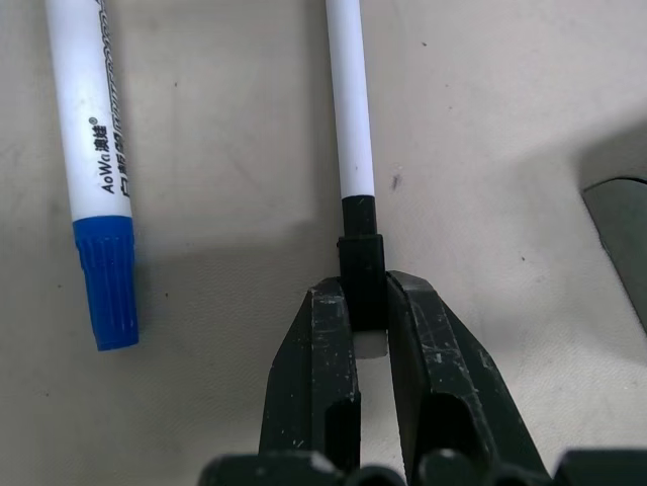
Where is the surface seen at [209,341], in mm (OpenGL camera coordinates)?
(-31, -27, -109)

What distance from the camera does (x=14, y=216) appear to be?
0.11 m

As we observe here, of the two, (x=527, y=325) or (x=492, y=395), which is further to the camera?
(x=527, y=325)

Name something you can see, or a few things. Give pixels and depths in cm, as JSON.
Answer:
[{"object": "blue-capped marker", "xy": [90, 142], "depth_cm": 10.1}, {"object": "black-capped marker", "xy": [349, 110], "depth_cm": 10.6}]

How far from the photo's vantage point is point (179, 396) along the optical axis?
108mm

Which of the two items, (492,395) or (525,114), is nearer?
(492,395)

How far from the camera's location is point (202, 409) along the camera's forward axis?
0.354ft

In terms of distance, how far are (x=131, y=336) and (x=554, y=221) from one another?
4.86 inches

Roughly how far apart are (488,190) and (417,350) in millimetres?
66

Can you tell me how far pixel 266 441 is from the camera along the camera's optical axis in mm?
59

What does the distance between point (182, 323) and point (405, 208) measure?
0.07 meters

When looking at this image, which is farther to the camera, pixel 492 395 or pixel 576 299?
pixel 576 299

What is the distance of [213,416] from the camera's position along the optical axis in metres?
0.11

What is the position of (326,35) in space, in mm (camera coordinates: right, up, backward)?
(0, 61, -117)

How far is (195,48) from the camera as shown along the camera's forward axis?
114mm

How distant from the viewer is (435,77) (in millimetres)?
118

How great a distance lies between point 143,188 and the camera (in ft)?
0.37

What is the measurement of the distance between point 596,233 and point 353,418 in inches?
3.92
